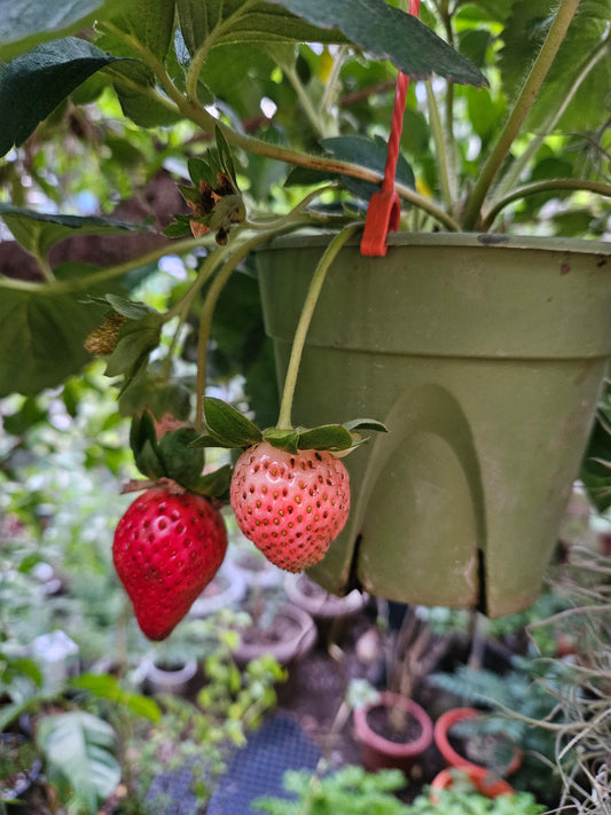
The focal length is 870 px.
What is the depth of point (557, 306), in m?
0.206
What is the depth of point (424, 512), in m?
0.225
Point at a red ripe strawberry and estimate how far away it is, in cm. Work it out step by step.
Position in the image: (167, 555)
Edges: (149, 639), (181, 494)
Apparent size = √((181 - 149)² + (639 - 494)²) = 148 px
Actual size ≈ 3.8 cm
Depth = focal length × actual size / apparent size = 870 × 3.8 / 148 = 22.3 cm
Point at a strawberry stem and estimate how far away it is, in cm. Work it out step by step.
Position in the image: (306, 320)
Edges: (276, 425), (347, 226)
Apparent size = √((347 - 276)² + (425 - 226)²) = 211 px
Actual size ≈ 4.9 cm
Depth = focal length × actual size / apparent size = 870 × 4.9 / 211 = 20.2 cm
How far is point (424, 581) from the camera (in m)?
0.230
